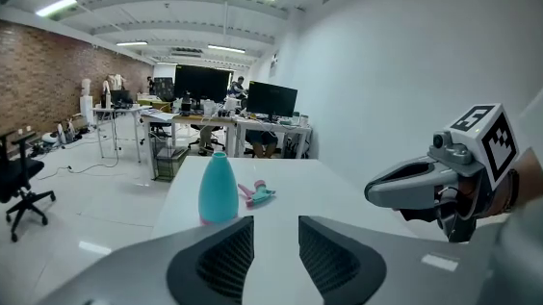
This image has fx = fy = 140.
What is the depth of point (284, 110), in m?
1.767
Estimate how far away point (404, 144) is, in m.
0.841
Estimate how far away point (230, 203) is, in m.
0.249
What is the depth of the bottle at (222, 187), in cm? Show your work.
Physical size ≈ 6.3 cm
Opposite edges: (200, 187), (236, 187)
Size in pixels = 236 − 200 = 36 px
Depth = focal length × physical size ÷ size in pixels = 140 × 6.3 ÷ 36 = 24.5 cm
